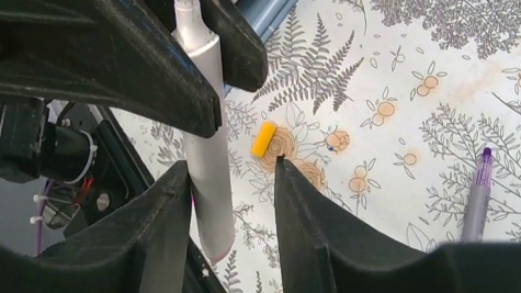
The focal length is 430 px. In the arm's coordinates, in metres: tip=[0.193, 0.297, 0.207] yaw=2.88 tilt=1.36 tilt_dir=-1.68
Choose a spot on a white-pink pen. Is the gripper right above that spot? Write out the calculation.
White-pink pen: at (206, 154)
Going straight down, the gripper lands at: (233, 169)
Offset right in the picture ~ 0.010 m (as if seen from straight overhead; perspective puts the point's pixel left of the landing spot)
Offset up in the picture ~ -0.003 m
Picture right, in the arm's axes = (cos(yaw), sin(yaw)) = (cos(2.88), sin(2.88)) = (-0.966, 0.259)
Picture up, in the arm's axes = (-sin(yaw), cos(yaw)) = (-0.259, -0.966)
Move = offset right * picture right + offset up * picture up = 0.010 * (-0.966, 0.259) + (-0.003) * (-0.259, -0.966) = (-0.009, 0.005) m
Goal = tip + move = (0.193, 0.297) + (-0.009, 0.005) = (0.184, 0.302) m
Distance to move = sqrt((-0.009)**2 + 0.005**2) = 0.010 m
Lined up (within 0.02 m)? 0.010 < 0.02, so yes
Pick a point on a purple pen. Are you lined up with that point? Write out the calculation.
Purple pen: at (476, 207)
Going straight down, the gripper lands at: (233, 169)
Offset right in the picture ~ 0.051 m
Offset up in the picture ~ 0.014 m (as if seen from straight overhead; perspective puts the point's pixel below the landing spot)
Picture right, in the arm's axes = (cos(yaw), sin(yaw)) = (cos(2.88), sin(2.88)) = (-0.966, 0.259)
Picture up, in the arm's axes = (-sin(yaw), cos(yaw)) = (-0.259, -0.966)
Move = offset right * picture right + offset up * picture up = 0.051 * (-0.966, 0.259) + 0.014 * (-0.259, -0.966) = (-0.053, 0.000) m
Goal = tip + move = (0.193, 0.297) + (-0.053, 0.000) = (0.140, 0.297) m
Distance to move = sqrt((-0.053)**2 + 0.000**2) = 0.053 m
Lined up (within 0.02 m)? 0.053 >= 0.02, so no
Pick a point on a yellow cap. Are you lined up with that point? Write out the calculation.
Yellow cap: at (264, 136)
Going straight down, the gripper lands at: (233, 169)
Offset right in the picture ~ -0.098 m (as if seen from straight overhead; perspective puts the point's pixel right of the landing spot)
Offset up in the picture ~ 0.096 m
Picture right, in the arm's axes = (cos(yaw), sin(yaw)) = (cos(2.88), sin(2.88)) = (-0.966, 0.259)
Picture up, in the arm's axes = (-sin(yaw), cos(yaw)) = (-0.259, -0.966)
Move = offset right * picture right + offset up * picture up = -0.098 * (-0.966, 0.259) + 0.096 * (-0.259, -0.966) = (0.070, -0.118) m
Goal = tip + move = (0.193, 0.297) + (0.070, -0.118) = (0.263, 0.179) m
Distance to move = sqrt(0.070**2 + (-0.118)**2) = 0.137 m
Lined up (within 0.02 m)? 0.137 >= 0.02, so no
